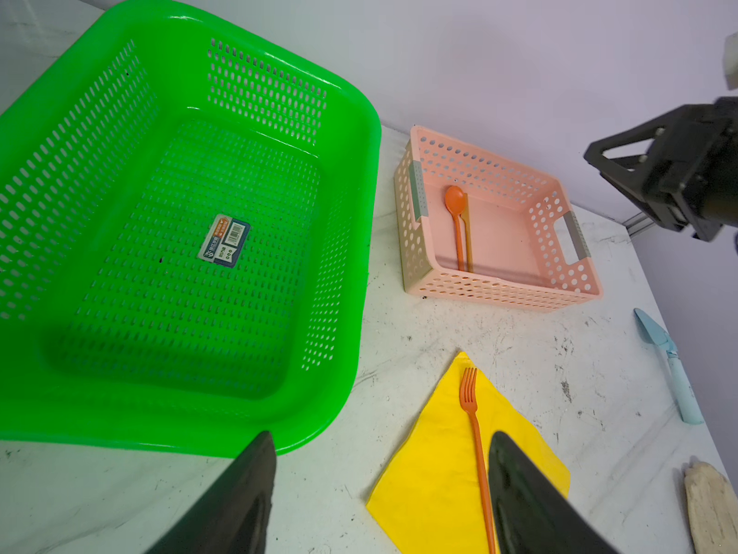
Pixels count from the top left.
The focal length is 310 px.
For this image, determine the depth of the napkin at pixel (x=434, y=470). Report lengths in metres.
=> 0.321m
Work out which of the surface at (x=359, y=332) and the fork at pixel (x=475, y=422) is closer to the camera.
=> the surface at (x=359, y=332)
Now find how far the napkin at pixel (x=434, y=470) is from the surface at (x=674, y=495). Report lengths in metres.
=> 0.408m
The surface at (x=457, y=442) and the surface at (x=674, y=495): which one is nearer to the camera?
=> the surface at (x=457, y=442)
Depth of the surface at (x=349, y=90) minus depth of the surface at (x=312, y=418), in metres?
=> 0.154m
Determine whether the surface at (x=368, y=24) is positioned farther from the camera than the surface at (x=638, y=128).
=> yes
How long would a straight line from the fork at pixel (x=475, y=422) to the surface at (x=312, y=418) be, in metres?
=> 0.225m
